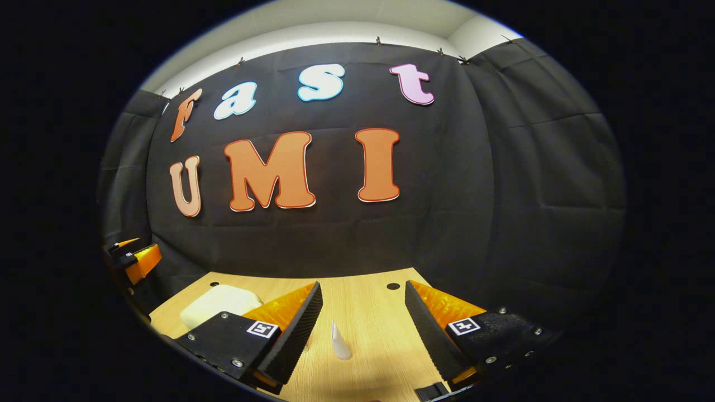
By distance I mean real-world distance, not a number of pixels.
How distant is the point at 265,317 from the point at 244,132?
72.4cm

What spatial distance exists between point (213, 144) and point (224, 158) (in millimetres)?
108

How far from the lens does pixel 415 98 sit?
2.066 feet

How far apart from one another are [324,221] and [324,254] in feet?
0.545

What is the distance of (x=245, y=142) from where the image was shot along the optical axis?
0.542m

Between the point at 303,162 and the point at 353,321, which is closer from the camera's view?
the point at 353,321

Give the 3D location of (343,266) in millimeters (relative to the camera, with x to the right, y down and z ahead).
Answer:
(-60, 302, 742)

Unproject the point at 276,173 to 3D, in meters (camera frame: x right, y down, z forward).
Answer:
(-0.293, -0.135, 0.591)

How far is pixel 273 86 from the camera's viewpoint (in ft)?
1.684

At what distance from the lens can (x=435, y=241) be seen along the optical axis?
2.533 ft

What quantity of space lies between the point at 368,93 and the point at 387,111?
118 mm

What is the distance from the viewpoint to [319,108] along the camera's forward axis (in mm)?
570

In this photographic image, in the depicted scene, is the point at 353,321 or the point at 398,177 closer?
the point at 353,321

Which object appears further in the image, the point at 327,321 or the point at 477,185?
the point at 477,185

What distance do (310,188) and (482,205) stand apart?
0.724 meters

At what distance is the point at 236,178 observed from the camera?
565 mm

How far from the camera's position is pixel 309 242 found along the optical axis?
2.254ft

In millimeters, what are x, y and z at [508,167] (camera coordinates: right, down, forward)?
(638, -184, 536)

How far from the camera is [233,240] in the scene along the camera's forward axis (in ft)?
2.068

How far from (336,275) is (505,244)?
2.541 feet

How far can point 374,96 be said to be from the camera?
59.6cm
